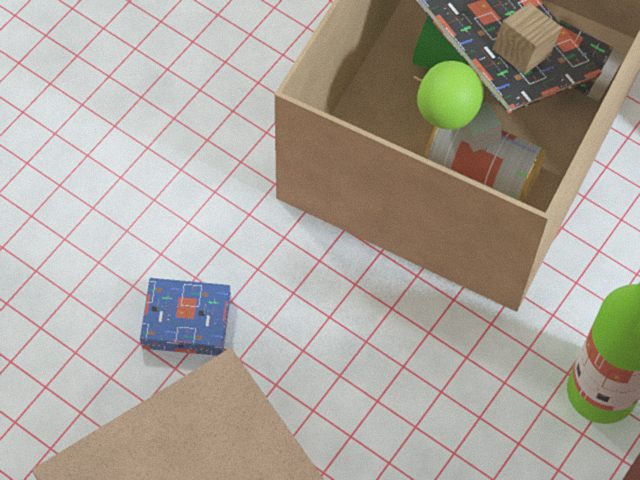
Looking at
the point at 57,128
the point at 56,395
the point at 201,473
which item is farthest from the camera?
the point at 57,128

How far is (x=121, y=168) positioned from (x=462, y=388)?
1.520 ft

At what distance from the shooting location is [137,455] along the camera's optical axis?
1492 millimetres

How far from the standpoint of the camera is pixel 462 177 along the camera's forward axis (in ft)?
4.776

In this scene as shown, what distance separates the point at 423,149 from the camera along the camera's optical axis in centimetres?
172.1

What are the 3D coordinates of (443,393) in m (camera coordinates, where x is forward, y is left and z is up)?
(1.589, -0.132, -0.164)

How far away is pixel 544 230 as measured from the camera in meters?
1.460

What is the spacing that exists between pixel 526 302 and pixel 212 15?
1.707 ft

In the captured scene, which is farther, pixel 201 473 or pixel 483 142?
pixel 483 142

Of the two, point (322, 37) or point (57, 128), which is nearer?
point (322, 37)

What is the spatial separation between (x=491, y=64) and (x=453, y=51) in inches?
4.87

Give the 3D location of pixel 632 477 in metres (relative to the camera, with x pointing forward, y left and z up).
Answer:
(1.380, -0.289, -0.220)

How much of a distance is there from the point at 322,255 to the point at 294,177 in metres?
0.097

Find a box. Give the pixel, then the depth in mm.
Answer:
(185, 316), 1593 mm

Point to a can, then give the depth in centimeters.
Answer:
[491, 162], 164.7 centimeters

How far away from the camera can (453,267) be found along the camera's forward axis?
5.309ft

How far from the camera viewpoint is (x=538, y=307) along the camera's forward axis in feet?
5.368

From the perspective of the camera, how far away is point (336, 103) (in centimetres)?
173.8

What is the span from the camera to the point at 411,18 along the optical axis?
1803 mm
